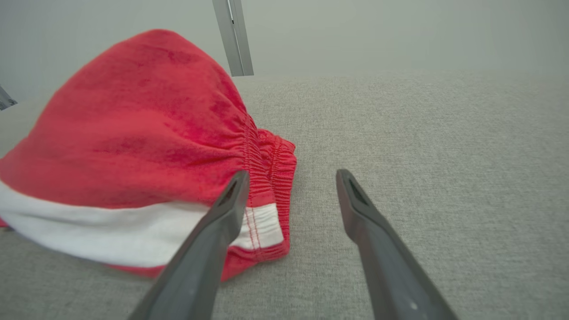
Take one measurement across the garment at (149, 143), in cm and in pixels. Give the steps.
Real span ≈ 13.3 cm
Edge pixels: (138, 273), (159, 29)
Span in pixels = sqrt((159 - 138)^2 + (273 - 29)^2) = 245 px
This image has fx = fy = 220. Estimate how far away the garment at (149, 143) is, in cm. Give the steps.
Depth = focal length * real span / span in pixels = 220 * 13.3 / 245 = 11.9 cm
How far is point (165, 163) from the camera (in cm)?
11.4
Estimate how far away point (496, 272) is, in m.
0.118
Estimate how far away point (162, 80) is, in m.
0.121
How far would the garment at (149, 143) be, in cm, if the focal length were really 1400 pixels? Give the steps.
Depth = focal length * real span / span in pixels = 1400 * 13.3 / 245 = 76.0 cm
